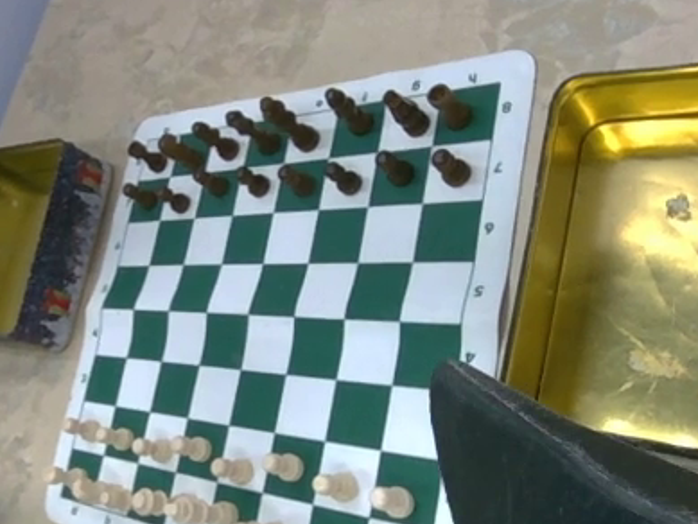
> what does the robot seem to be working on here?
it looks like it's setting up or packing away a chess set.
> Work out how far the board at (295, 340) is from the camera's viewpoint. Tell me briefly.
Depth: 19.5 inches.
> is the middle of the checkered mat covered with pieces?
no, it's empty
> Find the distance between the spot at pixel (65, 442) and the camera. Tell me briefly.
The spot at pixel (65, 442) sits about 22.6 inches away.
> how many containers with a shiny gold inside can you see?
two
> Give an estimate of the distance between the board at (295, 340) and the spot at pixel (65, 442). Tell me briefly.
Approximately 8.7 inches.
